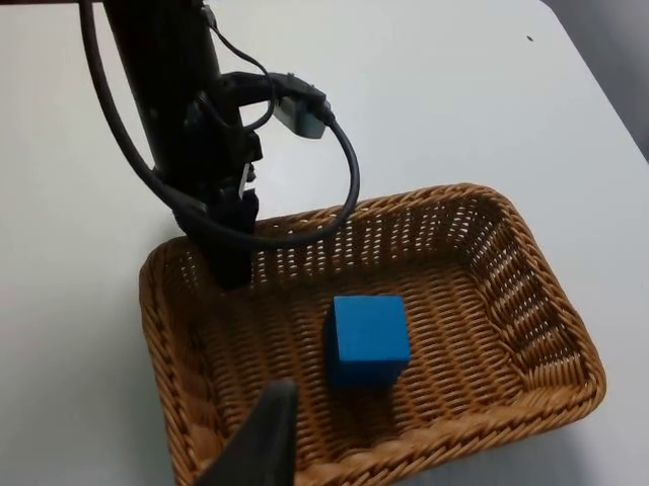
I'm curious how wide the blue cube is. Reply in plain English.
For the blue cube, the width is 6.2 cm.

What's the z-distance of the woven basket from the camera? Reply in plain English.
From the viewpoint of this photo, the woven basket is 49.2 cm away.

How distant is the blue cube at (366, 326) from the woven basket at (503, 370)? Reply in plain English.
The distance of the woven basket at (503, 370) from the blue cube at (366, 326) is about 13.5 cm.

